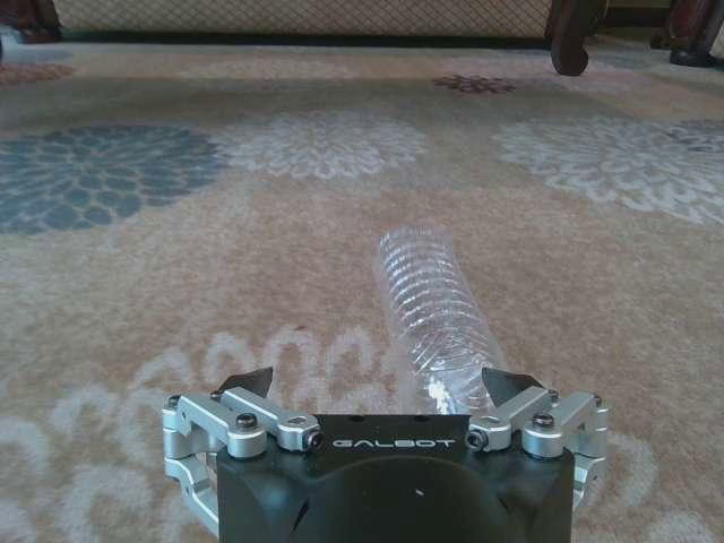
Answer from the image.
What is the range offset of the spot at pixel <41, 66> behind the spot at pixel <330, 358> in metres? approx. 0.819 m
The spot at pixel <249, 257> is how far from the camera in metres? approx. 0.411 m
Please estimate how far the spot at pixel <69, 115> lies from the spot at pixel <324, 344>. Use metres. approx. 0.738 m
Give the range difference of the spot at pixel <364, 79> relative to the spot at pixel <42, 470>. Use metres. approx. 0.846 m
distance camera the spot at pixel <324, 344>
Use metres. approx. 0.319 m
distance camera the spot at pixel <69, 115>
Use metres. approx. 0.771 m
